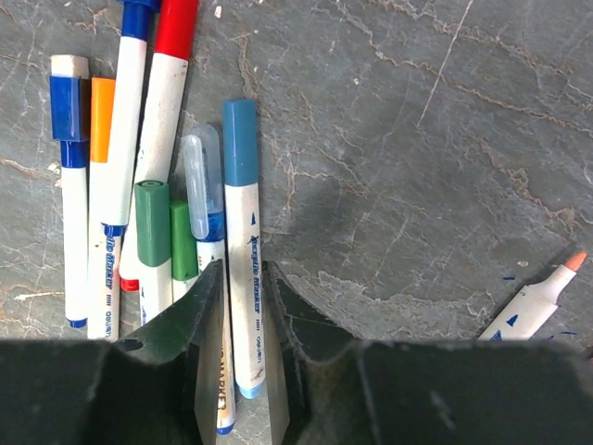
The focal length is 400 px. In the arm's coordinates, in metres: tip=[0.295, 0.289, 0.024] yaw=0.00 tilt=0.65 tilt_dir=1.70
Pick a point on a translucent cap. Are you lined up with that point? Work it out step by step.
Translucent cap: pixel (201, 141)
Spot straight below the gripper: (244, 264)
Gap right in the image ≈ -0.015 m
Gap up in the image ≈ 0.047 m
Image right, in the arm's axes = (cos(yaw), sin(yaw)) = (cos(0.00), sin(0.00)) = (1.000, 0.000)
Image up, in the arm's axes = (-sin(yaw), cos(yaw)) = (0.000, 1.000)
Move = gap right × image right + gap up × image up = -0.015 × (1.000, 0.000) + 0.047 × (0.000, 1.000) = (-0.015, 0.047) m
Goal = tip + move = (0.295, 0.289) + (-0.015, 0.047) = (0.280, 0.336) m
Length of the move = √((-0.015)² + 0.047²) = 0.049 m
Lined up (within 0.02 m)? 0.049 ≥ 0.02, so no
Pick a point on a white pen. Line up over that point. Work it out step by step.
White pen: pixel (239, 113)
Spot straight below the gripper: (244, 264)
Gap right in the image ≈ -0.001 m
Gap up in the image ≈ 0.056 m
Image right, in the arm's axes = (cos(yaw), sin(yaw)) = (cos(0.00), sin(0.00)) = (1.000, 0.000)
Image up, in the arm's axes = (-sin(yaw), cos(yaw)) = (0.000, 1.000)
Move = gap right × image right + gap up × image up = -0.001 × (1.000, 0.000) + 0.056 × (0.000, 1.000) = (-0.001, 0.056) m
Goal = tip + move = (0.295, 0.289) + (-0.001, 0.056) = (0.294, 0.345) m
Length of the move = √((-0.001)² + 0.056²) = 0.056 m
Lined up already (within 0.02 m)? 0.056 ≥ 0.02, so no
